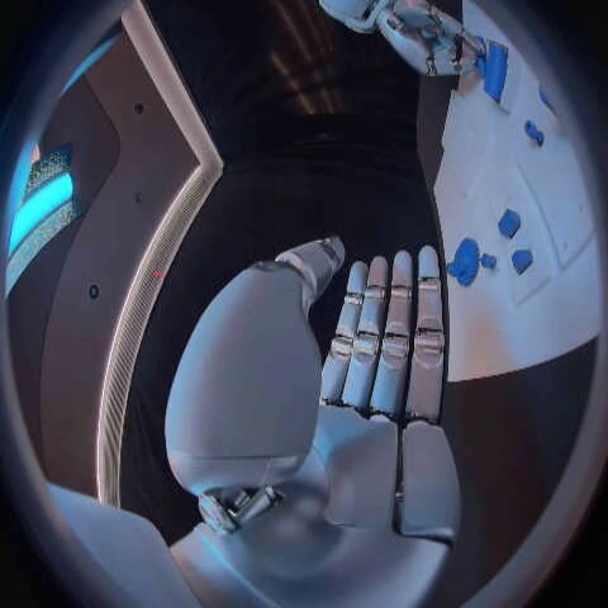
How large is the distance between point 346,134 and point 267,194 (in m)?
0.733

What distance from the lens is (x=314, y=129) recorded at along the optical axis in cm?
110.8

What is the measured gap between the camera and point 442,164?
248 mm

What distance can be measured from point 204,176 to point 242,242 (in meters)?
1.002

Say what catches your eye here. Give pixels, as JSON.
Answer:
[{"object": "board", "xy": [507, 317]}]

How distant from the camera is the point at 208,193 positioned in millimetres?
1423

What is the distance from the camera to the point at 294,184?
105.5 centimetres

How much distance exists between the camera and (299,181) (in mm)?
1049

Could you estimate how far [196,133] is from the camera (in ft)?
3.780

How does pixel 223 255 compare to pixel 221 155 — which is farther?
pixel 221 155

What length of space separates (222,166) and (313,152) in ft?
3.542

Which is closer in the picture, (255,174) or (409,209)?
(409,209)

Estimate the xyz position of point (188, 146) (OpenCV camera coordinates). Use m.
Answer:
(-1.126, -1.208, 1.122)

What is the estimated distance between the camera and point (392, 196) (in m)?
0.809

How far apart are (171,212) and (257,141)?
944mm

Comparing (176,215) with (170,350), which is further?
(176,215)

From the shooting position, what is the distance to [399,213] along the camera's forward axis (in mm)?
757

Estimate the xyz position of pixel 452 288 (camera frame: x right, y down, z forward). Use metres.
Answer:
(0.255, -0.023, 0.232)
